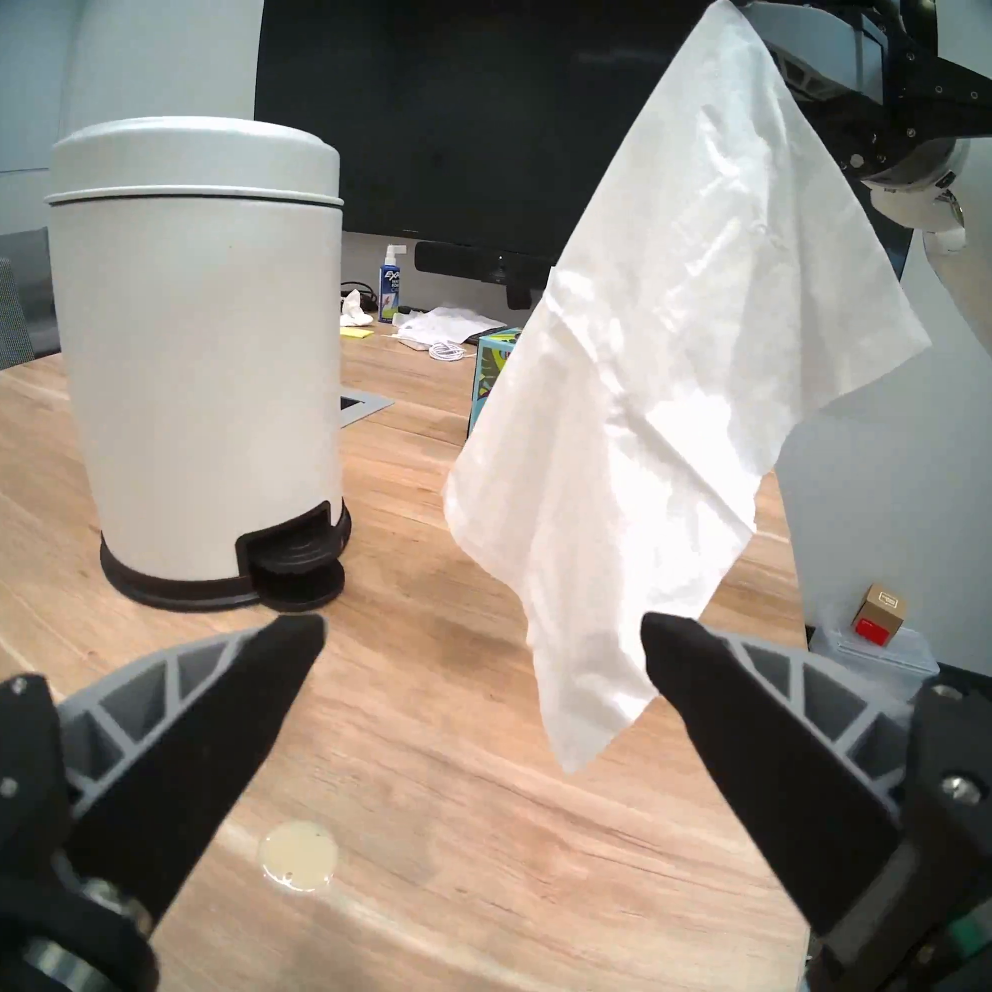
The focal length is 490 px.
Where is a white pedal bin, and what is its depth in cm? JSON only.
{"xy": [198, 359], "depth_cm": 22.7}
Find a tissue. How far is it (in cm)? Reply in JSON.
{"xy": [667, 359], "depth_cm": 14.1}
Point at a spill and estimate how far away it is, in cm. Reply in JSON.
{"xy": [296, 854], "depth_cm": 17.9}
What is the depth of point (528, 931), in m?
0.165
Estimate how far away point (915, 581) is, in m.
1.191
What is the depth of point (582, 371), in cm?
14.9
